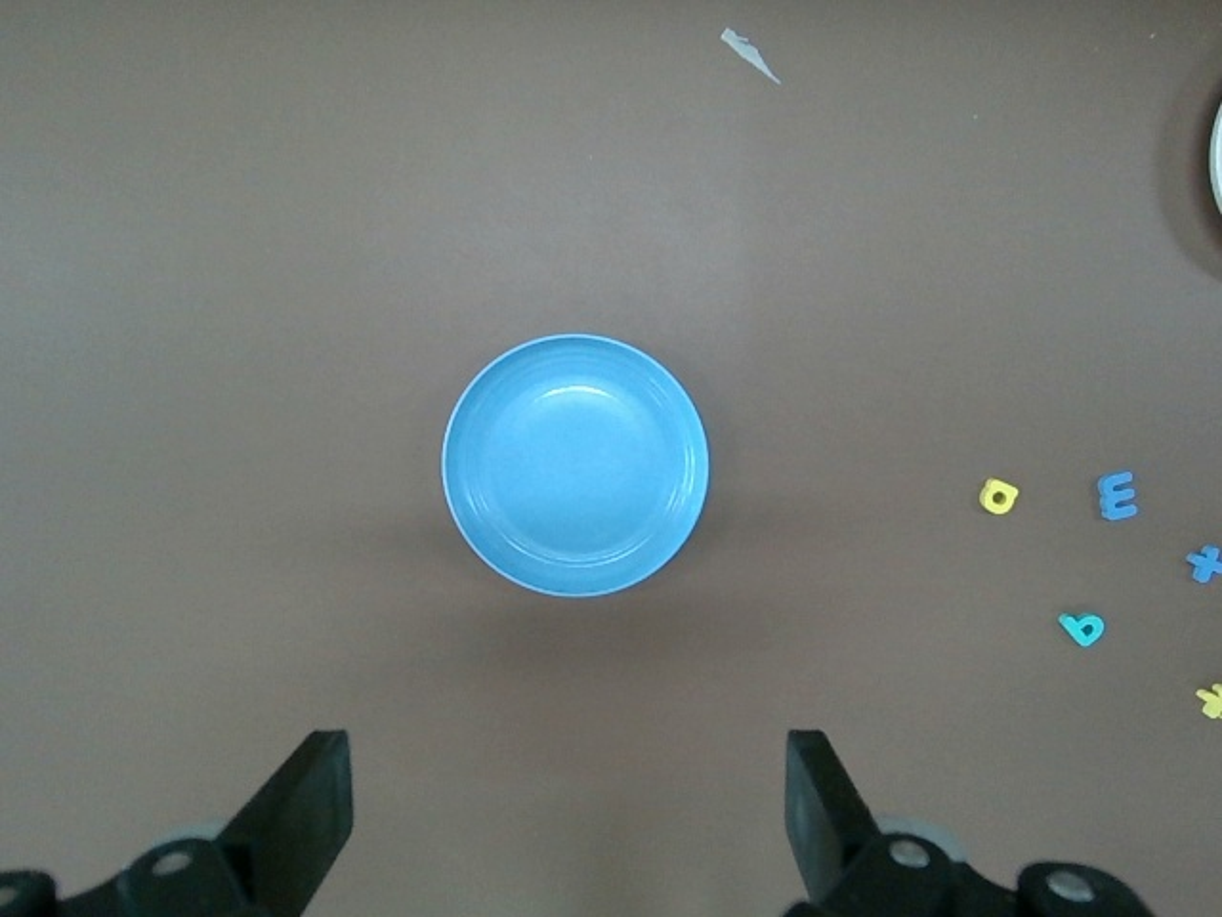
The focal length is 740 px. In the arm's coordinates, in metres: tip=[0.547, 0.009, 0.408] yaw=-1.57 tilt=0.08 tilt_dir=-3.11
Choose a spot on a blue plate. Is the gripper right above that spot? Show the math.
Blue plate: at (575, 453)
Going straight down, the gripper lands at: (602, 456)
Offset right in the image ≈ -0.021 m
Offset up in the image ≈ 0.003 m
Image right, in the arm's axes = (cos(yaw), sin(yaw)) = (cos(-1.57), sin(-1.57)) = (0.001, -1.000)
Image up, in the arm's axes = (-sin(yaw), cos(yaw)) = (1.000, 0.001)
Move = offset right × image right + offset up × image up = -0.021 × (0.001, -1.000) + 0.003 × (1.000, 0.001) = (0.003, 0.021) m
Goal = tip + move = (0.547, 0.009) + (0.003, 0.021) = (0.550, 0.030) m
Length of the move = √(0.003² + 0.021²) = 0.021 m
Lined up (within 0.02 m)? 0.021 ≥ 0.02, so no
